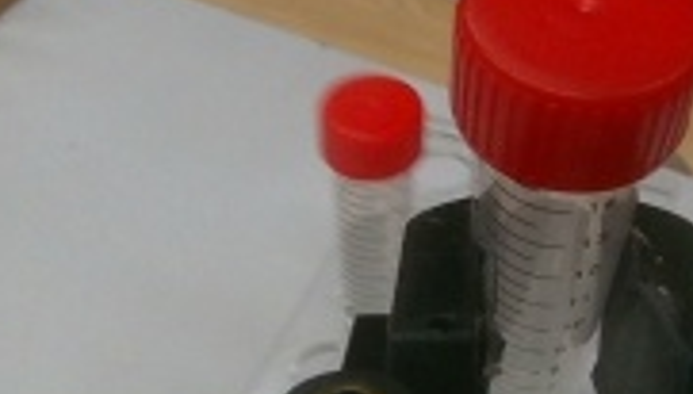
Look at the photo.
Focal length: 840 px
the surface at (580, 292) range from camera: 3.3 inches
the surface at (124, 36) range from camera: 16.1 inches
the red-capped tube at pixel (568, 231) range from camera: 3.0 inches
the surface at (380, 36) range from camera: 17.1 inches
the surface at (262, 9) range from camera: 18.0 inches
the surface at (17, 131) range from camera: 14.3 inches
